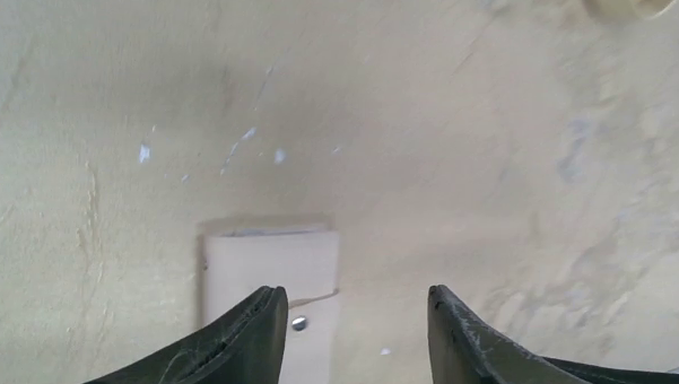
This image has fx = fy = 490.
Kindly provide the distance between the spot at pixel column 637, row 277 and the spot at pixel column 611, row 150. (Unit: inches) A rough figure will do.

7 inches

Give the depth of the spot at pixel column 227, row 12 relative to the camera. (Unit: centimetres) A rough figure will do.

26 centimetres

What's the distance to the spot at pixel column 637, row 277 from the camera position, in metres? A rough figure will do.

0.51 metres

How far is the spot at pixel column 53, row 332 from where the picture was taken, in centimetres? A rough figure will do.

24 centimetres

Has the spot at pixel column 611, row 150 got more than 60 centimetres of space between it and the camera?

no

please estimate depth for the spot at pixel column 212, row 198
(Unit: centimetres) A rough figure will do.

27 centimetres

